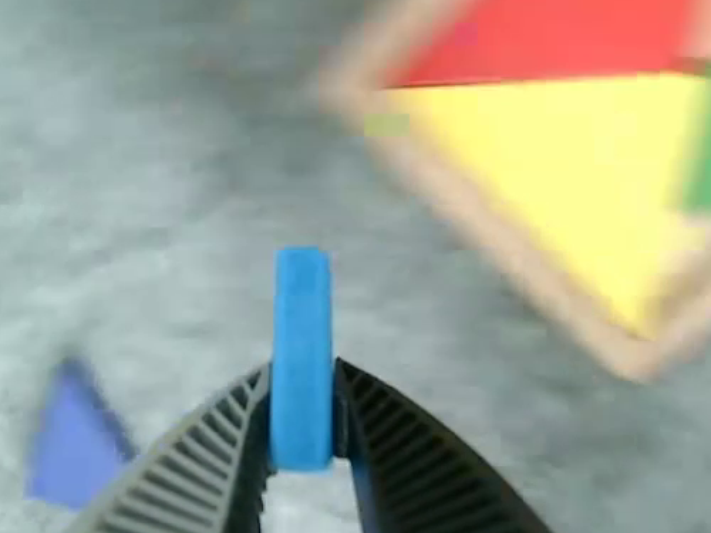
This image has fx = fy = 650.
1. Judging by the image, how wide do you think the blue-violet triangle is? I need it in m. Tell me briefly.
The blue-violet triangle measures 0.032 metres across.
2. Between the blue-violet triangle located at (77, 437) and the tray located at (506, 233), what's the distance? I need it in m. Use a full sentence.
Taking depth into account, the blue-violet triangle and the tray are 0.149 metres apart.
